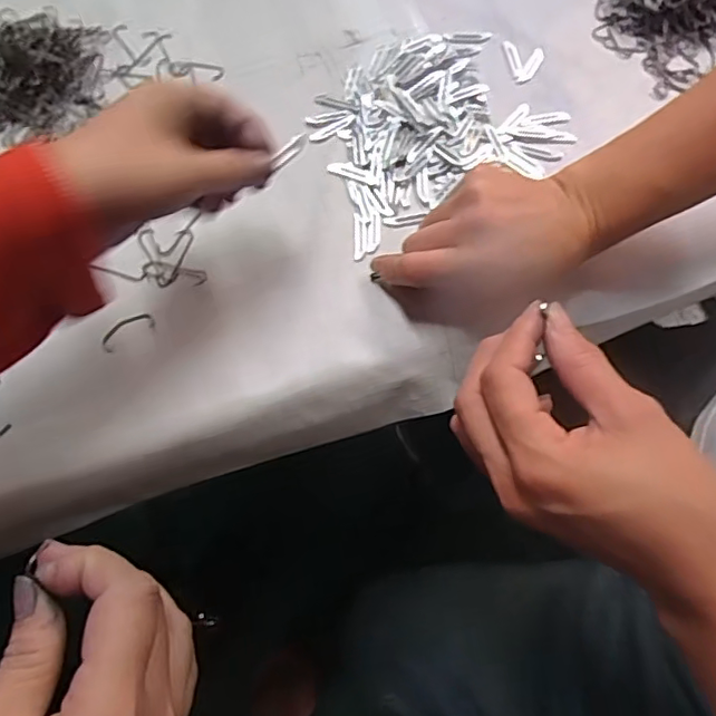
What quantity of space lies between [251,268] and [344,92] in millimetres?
153

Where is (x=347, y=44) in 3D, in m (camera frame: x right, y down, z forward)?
(-0.008, -0.231, 0.463)

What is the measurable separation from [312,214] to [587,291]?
18.0 cm

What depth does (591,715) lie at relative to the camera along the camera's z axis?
38.0cm

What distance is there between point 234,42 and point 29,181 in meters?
0.264

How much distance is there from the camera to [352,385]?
36.6 cm

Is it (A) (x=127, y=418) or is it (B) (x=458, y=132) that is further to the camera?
(B) (x=458, y=132)

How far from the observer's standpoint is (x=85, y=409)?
1.165 ft

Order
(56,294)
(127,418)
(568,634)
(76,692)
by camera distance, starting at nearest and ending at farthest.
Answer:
(76,692)
(56,294)
(127,418)
(568,634)

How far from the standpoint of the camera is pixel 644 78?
44.9cm

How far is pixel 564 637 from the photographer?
432mm

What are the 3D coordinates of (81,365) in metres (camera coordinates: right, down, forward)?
(-0.161, 0.004, 0.367)

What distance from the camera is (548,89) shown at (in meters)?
0.446

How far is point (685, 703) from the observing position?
336mm

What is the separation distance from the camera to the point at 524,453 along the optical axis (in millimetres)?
231

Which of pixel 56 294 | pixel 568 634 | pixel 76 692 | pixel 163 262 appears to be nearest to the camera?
pixel 76 692

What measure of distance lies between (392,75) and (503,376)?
0.940ft

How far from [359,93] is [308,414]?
232 millimetres

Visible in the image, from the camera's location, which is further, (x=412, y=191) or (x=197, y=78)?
(x=197, y=78)

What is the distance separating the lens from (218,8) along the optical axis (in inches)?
18.66

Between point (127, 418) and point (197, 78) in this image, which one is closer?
point (127, 418)

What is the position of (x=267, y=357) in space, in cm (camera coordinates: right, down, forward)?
(-5.3, 0.0, 36.7)

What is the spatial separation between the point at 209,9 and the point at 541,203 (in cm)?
30.8
